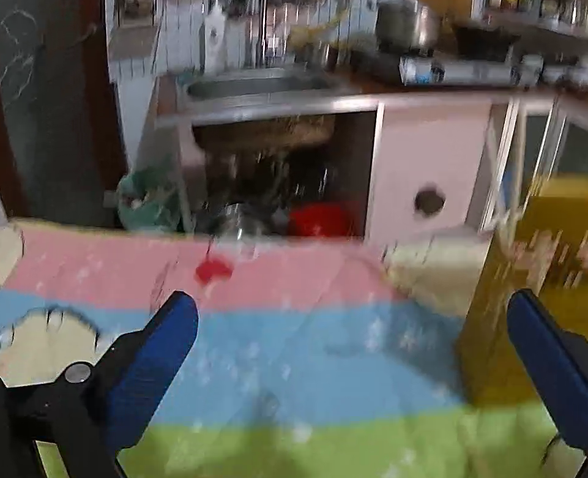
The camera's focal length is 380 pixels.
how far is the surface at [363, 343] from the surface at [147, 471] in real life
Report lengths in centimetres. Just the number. 20.5
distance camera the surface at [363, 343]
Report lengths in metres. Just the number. 0.311
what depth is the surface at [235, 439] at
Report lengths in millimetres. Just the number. 243
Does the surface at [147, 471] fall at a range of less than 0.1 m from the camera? no
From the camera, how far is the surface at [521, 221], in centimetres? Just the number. 23.5
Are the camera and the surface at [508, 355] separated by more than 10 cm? yes
